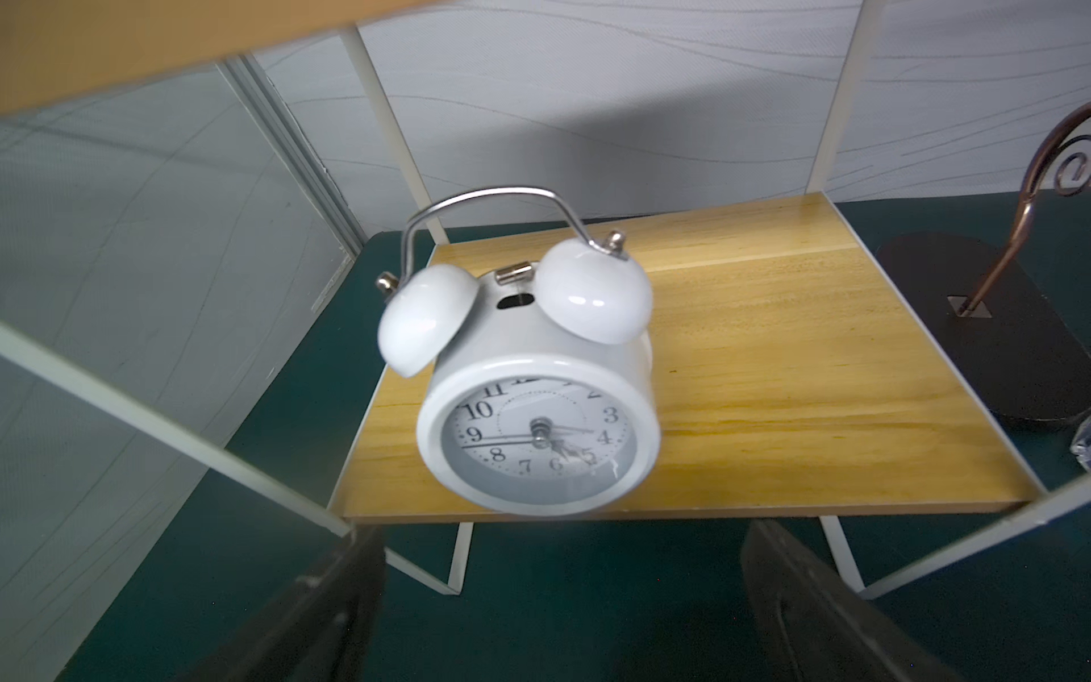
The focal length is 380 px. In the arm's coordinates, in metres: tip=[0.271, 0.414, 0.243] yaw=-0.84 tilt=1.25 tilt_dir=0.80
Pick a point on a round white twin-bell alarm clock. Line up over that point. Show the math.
Round white twin-bell alarm clock: at (536, 422)
Spot straight below the gripper: (600, 617)
Offset right in the picture ~ -0.011 m
Offset up in the picture ~ 0.041 m
Picture right, in the arm's axes = (cos(yaw), sin(yaw)) = (cos(-0.84), sin(-0.84)) = (0.667, -0.745)
Picture up, in the arm's axes = (-sin(yaw), cos(yaw)) = (0.745, 0.667)
Move = offset right * picture right + offset up * picture up = -0.011 * (0.667, -0.745) + 0.041 * (0.745, 0.667) = (0.023, 0.036) m
New position = tip + move = (0.271, 0.414) + (0.023, 0.036) = (0.294, 0.450) m
Length of the move = sqrt(0.023**2 + 0.036**2) = 0.043 m
Lined up already (within 0.02 m)? 0.043 >= 0.02, so no
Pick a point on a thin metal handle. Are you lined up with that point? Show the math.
Thin metal handle: at (611, 247)
Spot straight below the gripper: (600, 617)
Offset right in the picture ~ 0.019 m
Offset up in the picture ~ 0.063 m
Picture right, in the arm's axes = (cos(yaw), sin(yaw)) = (cos(-0.84), sin(-0.84)) = (0.667, -0.745)
Picture up, in the arm's axes = (-sin(yaw), cos(yaw)) = (0.745, 0.667)
Move = offset right * picture right + offset up * picture up = 0.019 * (0.667, -0.745) + 0.063 * (0.745, 0.667) = (0.060, 0.028) m
New position = tip + move = (0.271, 0.414) + (0.060, 0.028) = (0.331, 0.442) m
Length of the move = sqrt(0.060**2 + 0.028**2) = 0.066 m
Lined up (within 0.02 m)? 0.066 >= 0.02, so no
